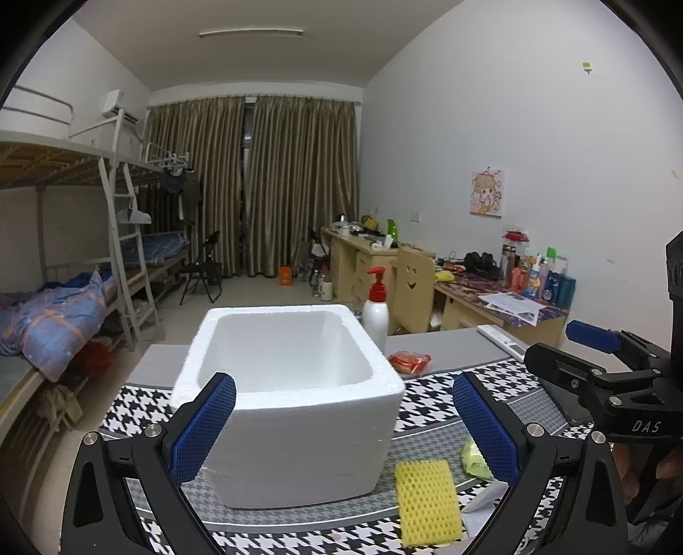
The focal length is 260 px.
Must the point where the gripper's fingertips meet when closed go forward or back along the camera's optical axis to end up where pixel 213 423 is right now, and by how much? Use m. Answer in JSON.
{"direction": "back", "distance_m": 0.053}

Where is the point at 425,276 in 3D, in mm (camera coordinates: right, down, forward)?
(326, -83, 1004)

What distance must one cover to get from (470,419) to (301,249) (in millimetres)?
3019

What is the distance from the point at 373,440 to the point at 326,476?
50 mm

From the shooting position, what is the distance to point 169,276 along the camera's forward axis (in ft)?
7.730

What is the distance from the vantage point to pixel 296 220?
3072 millimetres

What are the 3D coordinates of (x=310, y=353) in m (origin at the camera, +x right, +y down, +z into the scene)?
(-0.035, 0.061, 0.279)

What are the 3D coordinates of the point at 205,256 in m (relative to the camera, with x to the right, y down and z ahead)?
(-1.411, -0.418, 2.404)

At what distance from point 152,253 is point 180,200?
65.0cm

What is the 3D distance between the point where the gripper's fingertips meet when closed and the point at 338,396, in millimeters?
28

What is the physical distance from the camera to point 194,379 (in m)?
0.143

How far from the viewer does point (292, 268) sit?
124.63 inches

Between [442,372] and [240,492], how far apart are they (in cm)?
34.9

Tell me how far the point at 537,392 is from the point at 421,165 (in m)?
1.881

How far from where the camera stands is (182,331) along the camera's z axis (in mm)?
1732

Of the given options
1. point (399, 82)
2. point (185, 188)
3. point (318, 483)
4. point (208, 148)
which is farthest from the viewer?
point (208, 148)

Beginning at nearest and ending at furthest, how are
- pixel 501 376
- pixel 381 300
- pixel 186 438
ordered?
pixel 186 438
pixel 381 300
pixel 501 376

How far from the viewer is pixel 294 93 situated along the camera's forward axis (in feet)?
8.207

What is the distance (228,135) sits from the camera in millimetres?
2480

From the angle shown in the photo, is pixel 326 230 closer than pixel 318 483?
No

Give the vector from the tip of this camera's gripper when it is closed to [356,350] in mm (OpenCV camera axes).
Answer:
(11, 8, 80)

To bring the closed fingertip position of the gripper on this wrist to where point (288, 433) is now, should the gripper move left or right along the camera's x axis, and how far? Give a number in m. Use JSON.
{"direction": "left", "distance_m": 0.033}

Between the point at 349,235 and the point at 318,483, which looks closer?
the point at 318,483

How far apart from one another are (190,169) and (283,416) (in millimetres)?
3297

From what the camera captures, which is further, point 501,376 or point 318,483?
point 501,376

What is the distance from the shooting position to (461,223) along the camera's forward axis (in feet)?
4.716

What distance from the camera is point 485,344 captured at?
19.64 inches
